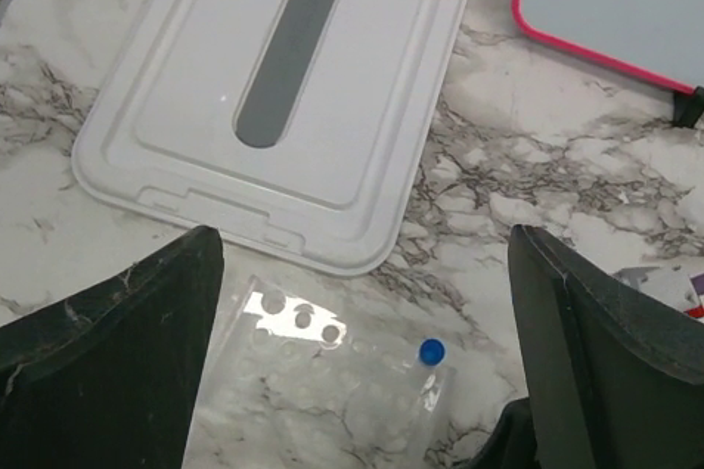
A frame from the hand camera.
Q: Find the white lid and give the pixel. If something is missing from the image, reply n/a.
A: (278, 86)
